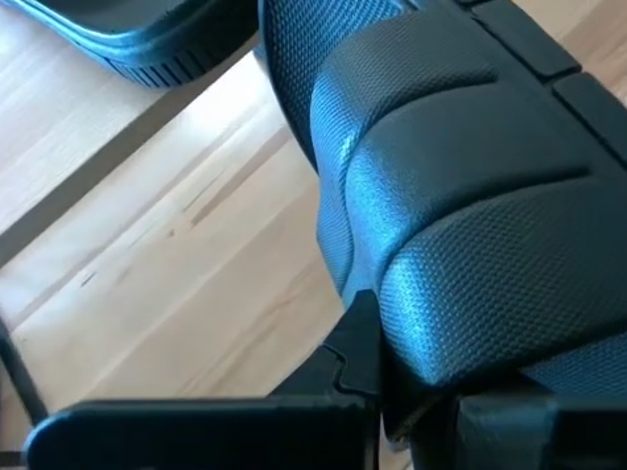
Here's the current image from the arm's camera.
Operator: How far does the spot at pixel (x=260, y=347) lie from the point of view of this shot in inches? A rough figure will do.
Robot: 11 in.
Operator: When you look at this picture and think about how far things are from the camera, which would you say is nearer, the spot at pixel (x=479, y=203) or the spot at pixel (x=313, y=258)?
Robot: The spot at pixel (x=479, y=203) is closer.
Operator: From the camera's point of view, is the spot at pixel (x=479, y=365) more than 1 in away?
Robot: yep
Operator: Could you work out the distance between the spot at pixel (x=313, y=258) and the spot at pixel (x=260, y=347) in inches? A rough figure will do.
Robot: approx 3 in
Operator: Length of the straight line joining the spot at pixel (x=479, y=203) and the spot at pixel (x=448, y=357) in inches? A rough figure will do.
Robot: I'd say 1 in.
